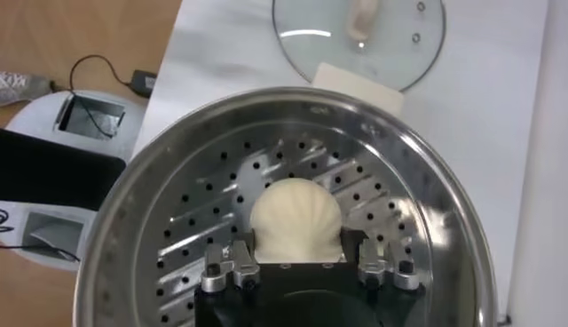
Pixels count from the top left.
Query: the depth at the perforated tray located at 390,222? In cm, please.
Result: 28.2 centimeters or so.
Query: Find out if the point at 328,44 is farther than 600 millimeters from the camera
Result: no
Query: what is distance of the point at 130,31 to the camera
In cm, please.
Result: Approximately 122.2 centimeters.
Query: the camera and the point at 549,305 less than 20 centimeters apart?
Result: no
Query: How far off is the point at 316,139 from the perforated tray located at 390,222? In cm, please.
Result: I'd say 10.8 centimeters.
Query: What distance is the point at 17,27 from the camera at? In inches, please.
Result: The camera is 47.2 inches from the point at 17,27.
